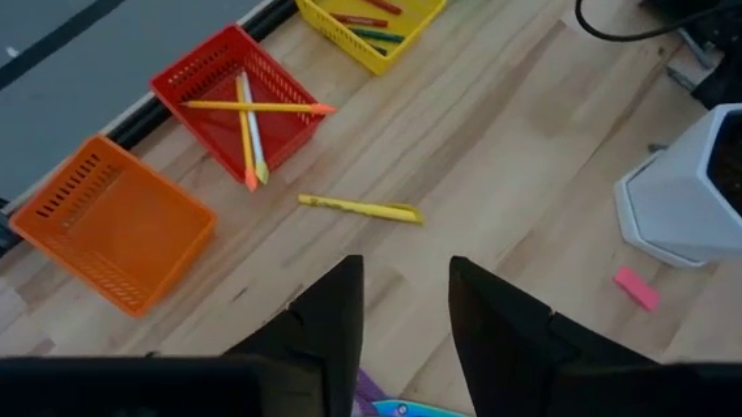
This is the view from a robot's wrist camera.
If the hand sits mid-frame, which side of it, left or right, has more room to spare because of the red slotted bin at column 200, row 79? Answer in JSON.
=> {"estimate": "right"}
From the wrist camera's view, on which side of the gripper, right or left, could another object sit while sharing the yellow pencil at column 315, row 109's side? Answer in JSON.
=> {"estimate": "left"}
